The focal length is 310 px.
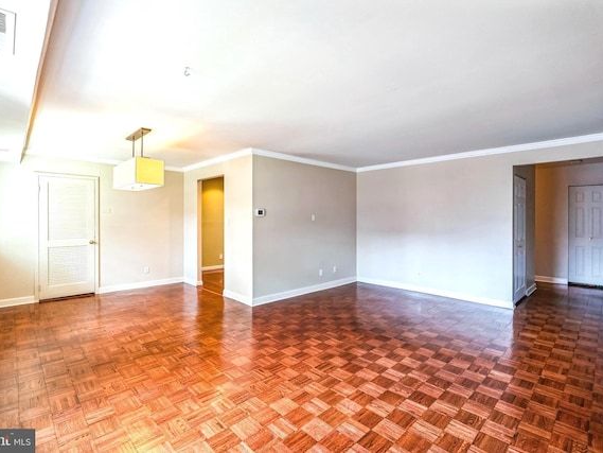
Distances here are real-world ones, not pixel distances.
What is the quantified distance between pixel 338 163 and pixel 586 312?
440 centimetres

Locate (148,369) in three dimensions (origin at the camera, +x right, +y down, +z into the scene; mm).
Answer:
(-1353, 1268, 2760)

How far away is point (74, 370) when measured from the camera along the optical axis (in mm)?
2739

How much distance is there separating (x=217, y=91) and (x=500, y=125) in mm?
3138

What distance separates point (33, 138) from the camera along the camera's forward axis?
13.3 feet

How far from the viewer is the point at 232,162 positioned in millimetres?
5209

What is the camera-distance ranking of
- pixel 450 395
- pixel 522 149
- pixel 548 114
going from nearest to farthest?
pixel 450 395 → pixel 548 114 → pixel 522 149

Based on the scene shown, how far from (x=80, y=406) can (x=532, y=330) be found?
4.57 m

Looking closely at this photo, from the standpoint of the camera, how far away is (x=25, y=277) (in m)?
4.84

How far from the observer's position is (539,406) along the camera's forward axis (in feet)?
7.20

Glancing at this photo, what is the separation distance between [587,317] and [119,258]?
7.37 meters

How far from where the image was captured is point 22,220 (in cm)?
479

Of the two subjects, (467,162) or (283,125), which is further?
(467,162)

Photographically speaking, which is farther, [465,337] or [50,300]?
[50,300]

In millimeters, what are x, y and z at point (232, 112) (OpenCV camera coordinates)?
(-693, -1142, 3134)

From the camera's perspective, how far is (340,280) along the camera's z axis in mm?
6247

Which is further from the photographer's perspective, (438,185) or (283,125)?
(438,185)

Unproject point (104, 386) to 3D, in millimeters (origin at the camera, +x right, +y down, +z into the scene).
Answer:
(-1569, 1274, 2478)

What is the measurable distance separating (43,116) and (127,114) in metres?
0.89

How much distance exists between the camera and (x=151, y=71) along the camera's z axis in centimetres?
226

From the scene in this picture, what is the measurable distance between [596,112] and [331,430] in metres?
3.88

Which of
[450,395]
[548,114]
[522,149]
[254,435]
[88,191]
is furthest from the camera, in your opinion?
[88,191]

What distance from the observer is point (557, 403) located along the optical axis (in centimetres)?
223
